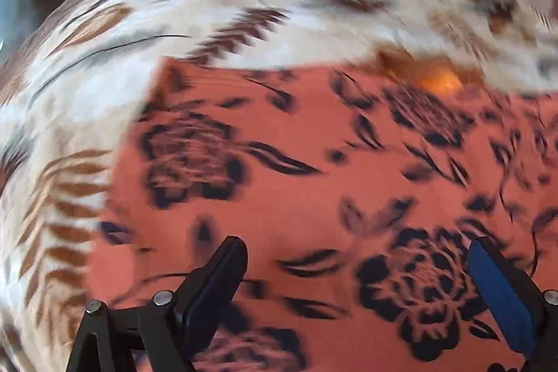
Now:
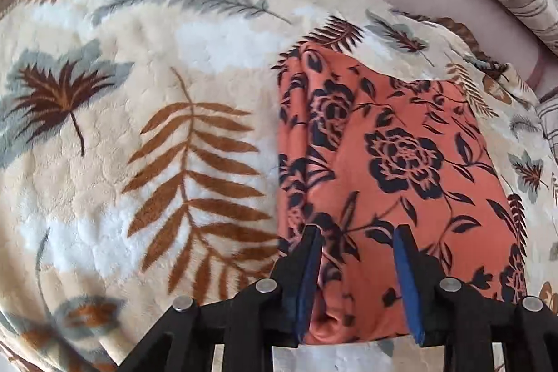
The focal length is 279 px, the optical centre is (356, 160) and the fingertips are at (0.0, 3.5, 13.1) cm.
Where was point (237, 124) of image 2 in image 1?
[95, 166]
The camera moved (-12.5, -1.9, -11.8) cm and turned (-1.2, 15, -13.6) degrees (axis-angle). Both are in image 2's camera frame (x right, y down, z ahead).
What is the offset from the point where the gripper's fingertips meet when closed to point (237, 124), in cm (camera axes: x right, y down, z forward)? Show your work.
In image 1: (95, 166)
Lens distortion: too large to triangulate
Estimated depth: about 19.9 cm
Right of the camera: about -9.1 cm
Down from the camera: about -2.7 cm
From the fingertips = (right, down, depth) - fingertips = (-9.1, -2.7, 19.9) - (0.0, 3.5, 13.1) = (-9.1, -6.2, 6.8) cm
Would closing now pinch that exact spot? no
